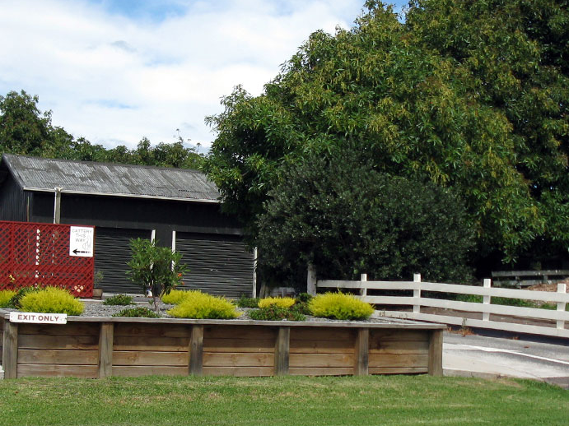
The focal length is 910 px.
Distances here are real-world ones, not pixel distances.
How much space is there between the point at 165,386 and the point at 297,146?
1223cm

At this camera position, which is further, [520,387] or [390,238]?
[390,238]

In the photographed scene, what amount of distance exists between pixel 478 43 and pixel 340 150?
8.53 m

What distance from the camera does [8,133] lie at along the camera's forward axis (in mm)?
47228

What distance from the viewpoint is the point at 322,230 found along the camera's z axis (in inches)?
749

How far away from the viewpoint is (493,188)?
2251 centimetres

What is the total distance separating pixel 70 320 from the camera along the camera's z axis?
946 centimetres

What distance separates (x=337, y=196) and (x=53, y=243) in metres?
8.77

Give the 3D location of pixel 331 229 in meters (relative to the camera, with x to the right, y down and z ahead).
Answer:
(0.97, 0.35, 18.93)

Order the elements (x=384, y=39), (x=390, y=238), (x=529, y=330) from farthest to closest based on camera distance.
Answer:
(x=384, y=39), (x=390, y=238), (x=529, y=330)

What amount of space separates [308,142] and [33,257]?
8.15 meters

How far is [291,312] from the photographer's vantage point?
1093cm

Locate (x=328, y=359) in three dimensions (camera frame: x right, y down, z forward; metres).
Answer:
(0.52, 1.71, 10.67)

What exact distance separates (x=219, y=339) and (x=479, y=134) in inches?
540

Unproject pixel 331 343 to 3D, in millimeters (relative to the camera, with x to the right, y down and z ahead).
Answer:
(549, 1526, 10701)

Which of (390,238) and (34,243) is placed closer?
(390,238)

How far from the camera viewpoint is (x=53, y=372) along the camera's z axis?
9426mm

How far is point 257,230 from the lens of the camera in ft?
75.4

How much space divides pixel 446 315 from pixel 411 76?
6453mm

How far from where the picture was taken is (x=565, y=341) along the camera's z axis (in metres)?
14.7

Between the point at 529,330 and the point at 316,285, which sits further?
the point at 316,285

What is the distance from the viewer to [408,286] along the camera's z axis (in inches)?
680

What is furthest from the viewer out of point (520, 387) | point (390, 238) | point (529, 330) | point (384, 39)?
point (384, 39)
